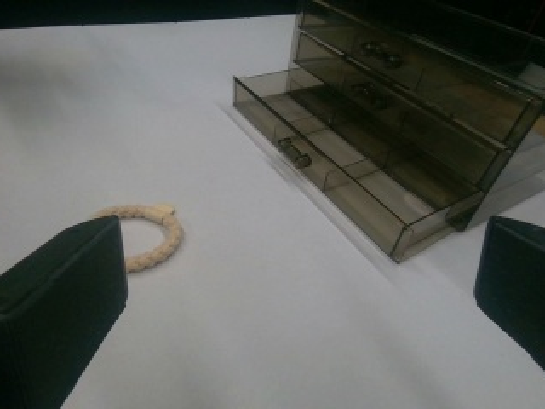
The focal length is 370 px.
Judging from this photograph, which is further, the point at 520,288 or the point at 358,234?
the point at 358,234

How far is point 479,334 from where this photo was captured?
21.1cm

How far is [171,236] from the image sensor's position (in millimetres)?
223

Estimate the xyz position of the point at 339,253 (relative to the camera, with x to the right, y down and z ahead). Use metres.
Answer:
(0.043, 0.032, 0.242)

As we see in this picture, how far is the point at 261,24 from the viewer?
0.596 m

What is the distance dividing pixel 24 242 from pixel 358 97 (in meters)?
0.268

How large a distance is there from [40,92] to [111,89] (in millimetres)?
64

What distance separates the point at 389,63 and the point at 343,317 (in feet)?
0.628

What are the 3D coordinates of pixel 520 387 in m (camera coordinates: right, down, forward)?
(0.126, 0.093, 0.191)

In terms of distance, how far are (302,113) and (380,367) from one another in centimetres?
25.5

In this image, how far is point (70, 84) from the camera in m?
0.361

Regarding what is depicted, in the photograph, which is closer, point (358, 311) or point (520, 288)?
point (520, 288)

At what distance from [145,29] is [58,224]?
1.258 ft

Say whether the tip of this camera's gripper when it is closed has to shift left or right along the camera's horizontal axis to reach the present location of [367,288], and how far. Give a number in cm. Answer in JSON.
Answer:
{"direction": "right", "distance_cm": 5.1}

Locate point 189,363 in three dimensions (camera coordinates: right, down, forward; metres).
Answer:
(-0.039, 0.076, 0.174)

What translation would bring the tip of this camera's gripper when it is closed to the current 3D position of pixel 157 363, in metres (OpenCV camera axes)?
(-0.059, 0.068, 0.059)

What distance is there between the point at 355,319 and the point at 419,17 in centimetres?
30.9

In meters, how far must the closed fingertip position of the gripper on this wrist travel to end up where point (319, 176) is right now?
0.174

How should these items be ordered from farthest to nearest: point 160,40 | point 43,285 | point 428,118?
1. point 160,40
2. point 428,118
3. point 43,285

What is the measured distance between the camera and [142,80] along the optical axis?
38.9 centimetres

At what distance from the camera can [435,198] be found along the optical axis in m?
0.282

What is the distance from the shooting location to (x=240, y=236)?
241mm

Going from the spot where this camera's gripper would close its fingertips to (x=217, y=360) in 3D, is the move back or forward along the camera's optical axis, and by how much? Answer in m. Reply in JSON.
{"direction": "forward", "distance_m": 0.065}

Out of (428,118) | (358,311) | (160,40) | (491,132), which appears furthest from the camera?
(160,40)

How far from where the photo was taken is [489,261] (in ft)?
0.279

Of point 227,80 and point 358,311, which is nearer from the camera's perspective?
point 358,311

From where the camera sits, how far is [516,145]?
0.223m
